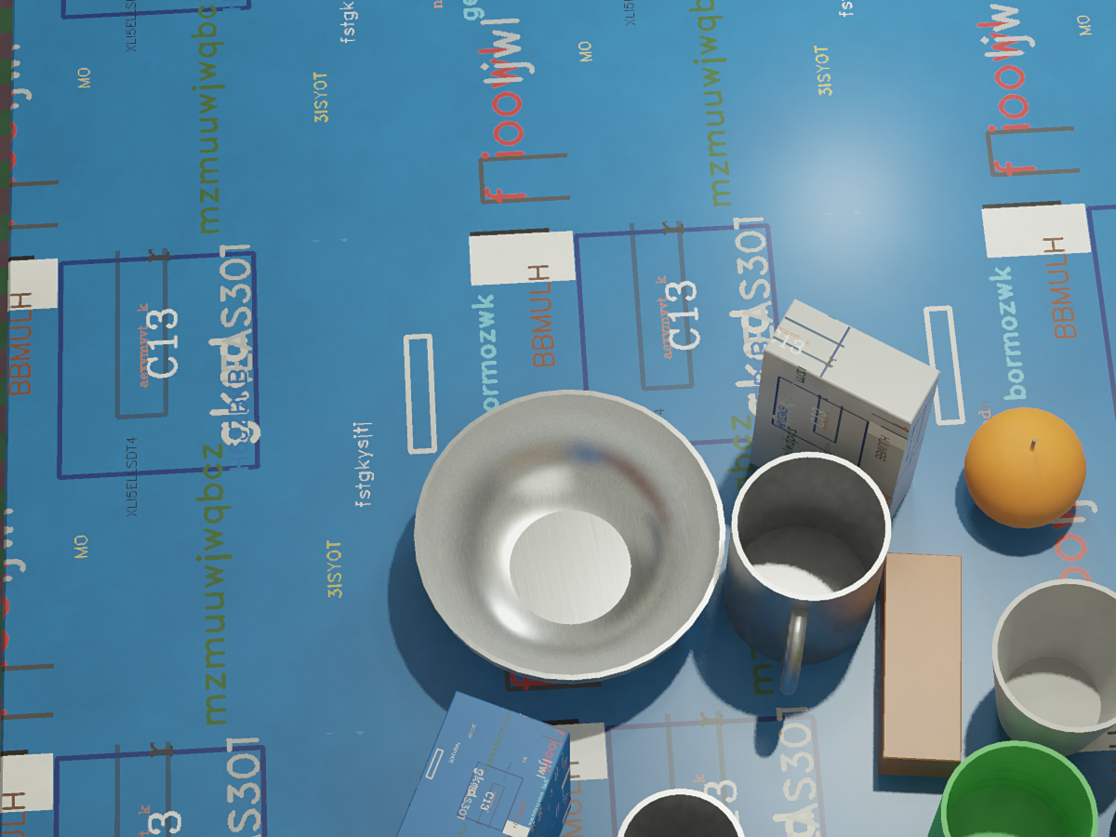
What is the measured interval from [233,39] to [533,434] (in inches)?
14.05

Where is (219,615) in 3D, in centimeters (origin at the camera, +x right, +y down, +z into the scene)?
(-20.5, 11.9, 186.9)

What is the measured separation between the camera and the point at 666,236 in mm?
1967

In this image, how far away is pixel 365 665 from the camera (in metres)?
1.855

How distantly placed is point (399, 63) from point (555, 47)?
103 millimetres

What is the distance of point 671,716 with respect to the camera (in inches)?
72.49

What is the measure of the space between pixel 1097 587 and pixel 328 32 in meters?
0.632

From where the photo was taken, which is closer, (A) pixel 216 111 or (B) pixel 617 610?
(B) pixel 617 610

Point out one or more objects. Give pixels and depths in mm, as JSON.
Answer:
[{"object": "mug", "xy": [804, 551], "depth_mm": 1878}, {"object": "cup", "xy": [1056, 665], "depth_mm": 1848}]

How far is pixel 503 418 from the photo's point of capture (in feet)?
6.108

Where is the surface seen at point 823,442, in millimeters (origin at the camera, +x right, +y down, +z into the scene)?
(156, 14, 1819)

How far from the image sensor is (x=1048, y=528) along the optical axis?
6.189ft

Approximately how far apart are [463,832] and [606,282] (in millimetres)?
433

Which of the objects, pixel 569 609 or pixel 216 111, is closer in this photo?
pixel 569 609

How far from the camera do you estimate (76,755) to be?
6.019ft

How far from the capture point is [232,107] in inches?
79.00

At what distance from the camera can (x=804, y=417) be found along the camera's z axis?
180.2 centimetres
